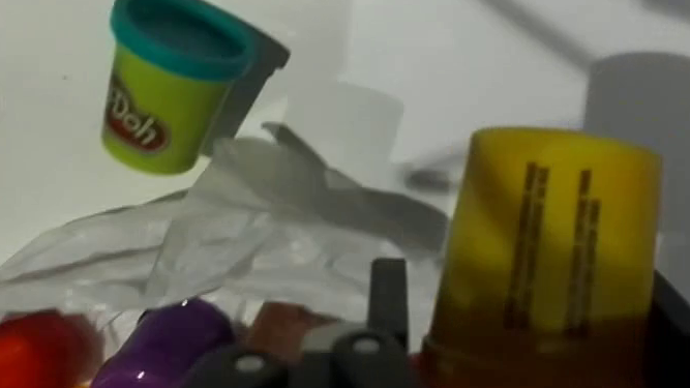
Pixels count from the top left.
Operator: What is the distance between the camera and point (x=102, y=348), in m?
Robot: 0.362m
Operator: Point (x=547, y=36) closer than 0.6m to the lens?
Robot: yes
Operator: what is distance of point (x=180, y=277) to the camera
In m, please.
Robot: 0.262m
Operator: What depth does the camera see point (x=15, y=230) at, in m?
Robot: 0.348m
Operator: For this image, determine the depth of point (x=483, y=135). In m, please.
Robot: 0.157m
